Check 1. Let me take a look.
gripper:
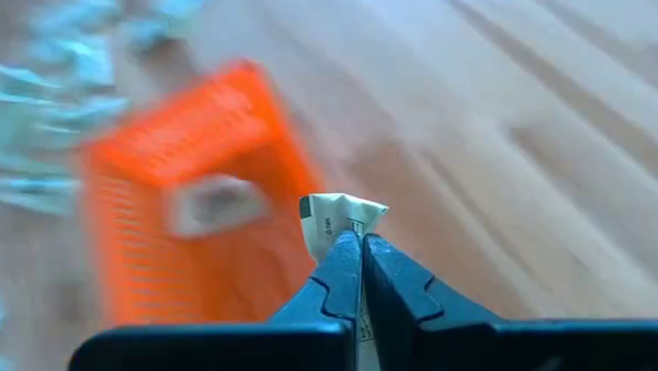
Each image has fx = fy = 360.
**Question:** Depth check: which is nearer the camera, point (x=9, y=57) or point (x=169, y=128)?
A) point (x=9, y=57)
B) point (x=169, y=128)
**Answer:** B)

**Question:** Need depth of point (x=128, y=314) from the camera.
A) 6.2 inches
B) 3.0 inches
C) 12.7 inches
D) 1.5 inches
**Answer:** A)

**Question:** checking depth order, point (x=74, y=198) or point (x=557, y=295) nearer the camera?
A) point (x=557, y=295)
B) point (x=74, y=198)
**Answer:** A)

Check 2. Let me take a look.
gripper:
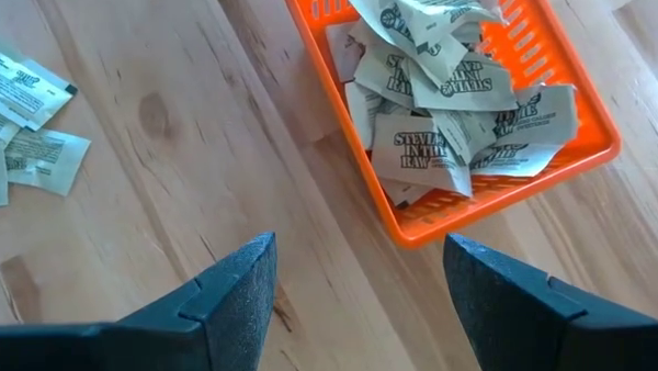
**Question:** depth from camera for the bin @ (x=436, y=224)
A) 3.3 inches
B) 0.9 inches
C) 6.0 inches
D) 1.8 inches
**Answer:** C)

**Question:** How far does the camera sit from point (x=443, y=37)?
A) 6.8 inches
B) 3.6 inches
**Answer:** A)

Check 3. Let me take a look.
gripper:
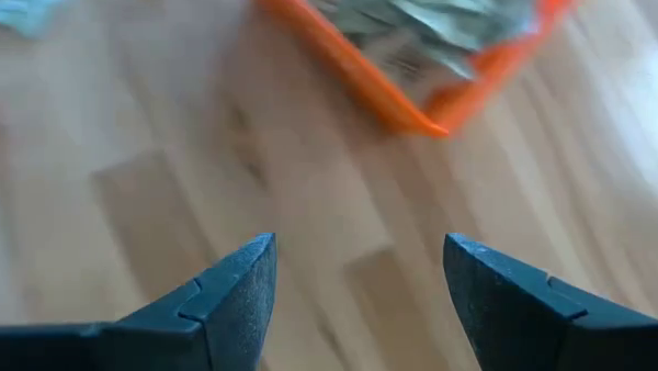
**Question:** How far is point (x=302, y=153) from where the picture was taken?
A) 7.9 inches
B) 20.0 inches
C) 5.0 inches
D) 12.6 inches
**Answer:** A)

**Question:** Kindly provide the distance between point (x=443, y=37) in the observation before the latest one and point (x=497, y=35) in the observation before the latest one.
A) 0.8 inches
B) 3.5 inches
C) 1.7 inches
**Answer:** C)

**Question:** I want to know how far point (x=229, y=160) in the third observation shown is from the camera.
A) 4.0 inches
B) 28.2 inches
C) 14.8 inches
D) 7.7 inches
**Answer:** D)

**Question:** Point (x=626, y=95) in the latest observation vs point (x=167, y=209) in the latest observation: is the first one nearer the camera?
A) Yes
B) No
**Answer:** B)

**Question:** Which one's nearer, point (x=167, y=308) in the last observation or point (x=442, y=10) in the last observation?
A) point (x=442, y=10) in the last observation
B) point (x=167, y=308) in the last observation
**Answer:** B)

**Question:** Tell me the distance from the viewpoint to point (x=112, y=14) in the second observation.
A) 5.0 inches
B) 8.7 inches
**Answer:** B)

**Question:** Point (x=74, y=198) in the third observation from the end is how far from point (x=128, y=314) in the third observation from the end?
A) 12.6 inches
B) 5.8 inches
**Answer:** B)

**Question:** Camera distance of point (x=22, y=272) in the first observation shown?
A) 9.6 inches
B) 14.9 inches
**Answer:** A)

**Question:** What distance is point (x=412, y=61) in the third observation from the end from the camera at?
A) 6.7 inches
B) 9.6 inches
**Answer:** B)

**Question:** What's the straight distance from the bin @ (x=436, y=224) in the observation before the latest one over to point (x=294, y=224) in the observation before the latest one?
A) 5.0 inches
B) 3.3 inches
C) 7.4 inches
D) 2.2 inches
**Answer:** B)

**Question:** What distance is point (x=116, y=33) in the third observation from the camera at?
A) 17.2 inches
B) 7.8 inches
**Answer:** B)

